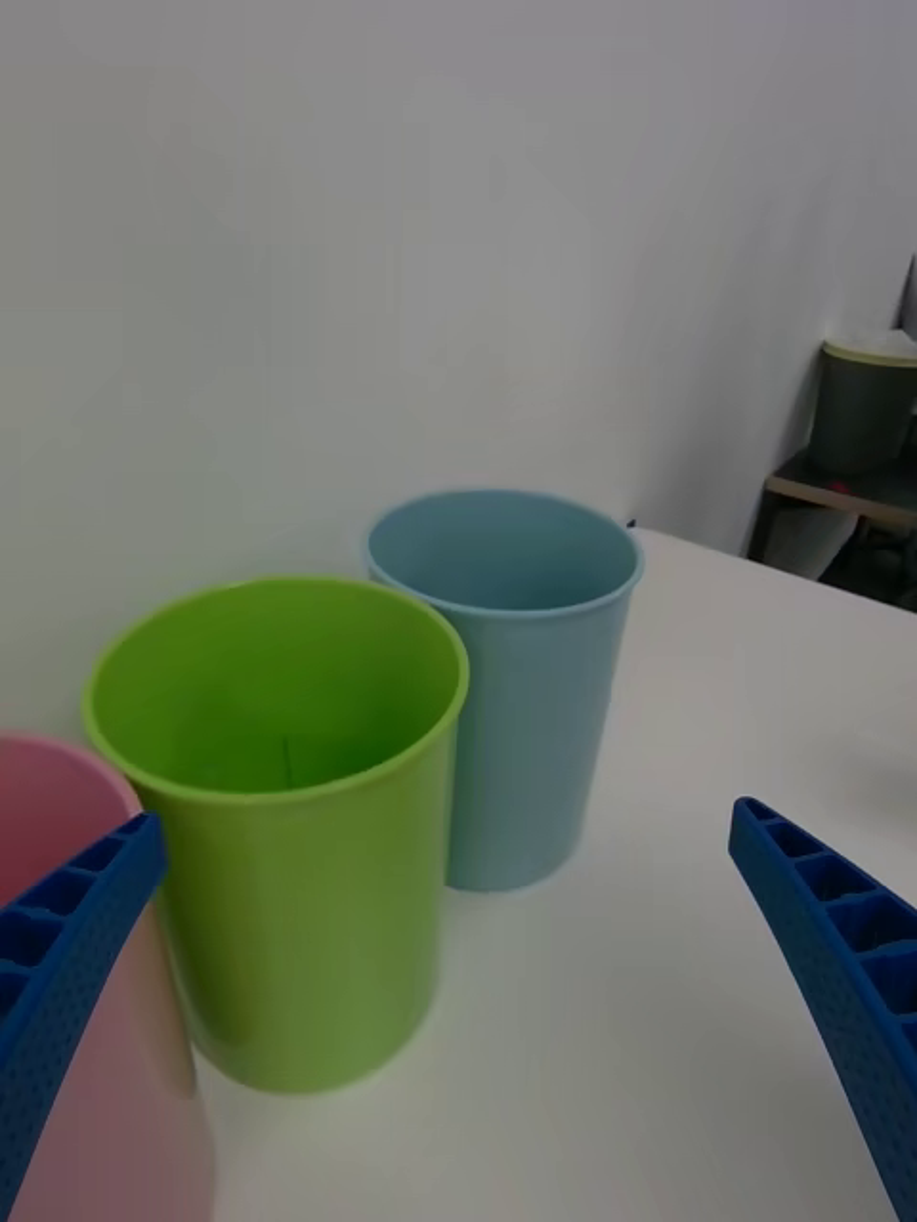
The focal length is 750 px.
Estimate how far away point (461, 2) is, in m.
0.490
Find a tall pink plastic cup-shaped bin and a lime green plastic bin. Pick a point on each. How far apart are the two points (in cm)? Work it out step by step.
Tall pink plastic cup-shaped bin: pixel (128, 1117), depth ≈ 24.6 cm
Lime green plastic bin: pixel (358, 722), depth ≈ 44.0 cm
Gap across the image ≈ 11.5 cm
Depth gap = 44.0 - 24.6 = 19.4 cm
Straight-line distance = sqrt(gap across the image^2 + depth gap^2) = sqrt(11.5^2 + 19.4^2) = 22.6 cm
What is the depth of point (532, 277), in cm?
65.3
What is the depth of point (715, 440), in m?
1.160
